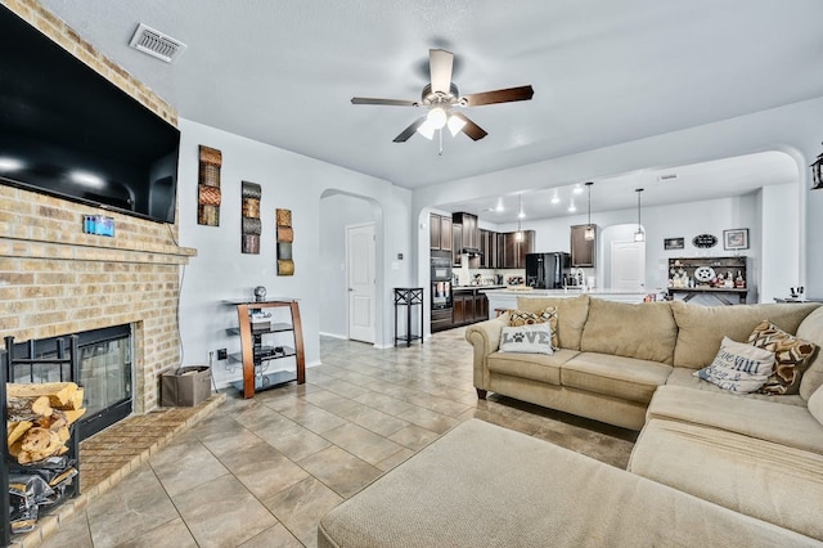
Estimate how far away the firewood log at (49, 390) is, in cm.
169.5
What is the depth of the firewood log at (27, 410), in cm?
160.2
